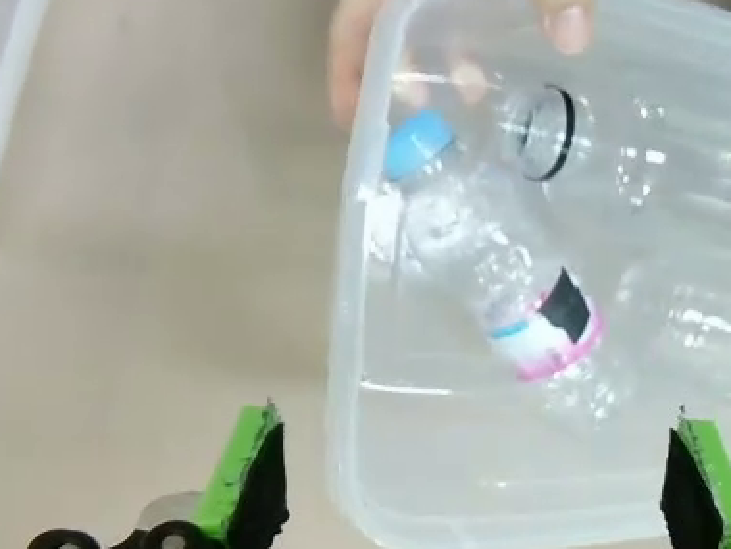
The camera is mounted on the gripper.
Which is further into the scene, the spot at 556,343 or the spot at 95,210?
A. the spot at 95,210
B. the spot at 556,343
A
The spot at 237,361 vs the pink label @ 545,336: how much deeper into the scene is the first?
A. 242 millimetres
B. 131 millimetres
B
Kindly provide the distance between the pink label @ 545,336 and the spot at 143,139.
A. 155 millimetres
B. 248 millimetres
B
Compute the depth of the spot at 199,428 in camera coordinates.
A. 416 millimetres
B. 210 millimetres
A
